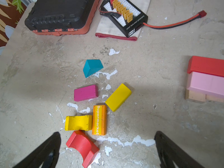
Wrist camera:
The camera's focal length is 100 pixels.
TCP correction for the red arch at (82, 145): left 5 centimetres, down 11 centimetres
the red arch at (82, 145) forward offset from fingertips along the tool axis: 6 centimetres
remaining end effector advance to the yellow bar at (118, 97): 11 centimetres
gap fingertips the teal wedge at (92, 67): 18 centimetres
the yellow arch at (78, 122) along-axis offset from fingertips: 10 centimetres
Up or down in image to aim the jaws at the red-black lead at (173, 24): up
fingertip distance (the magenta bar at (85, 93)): 15 centimetres
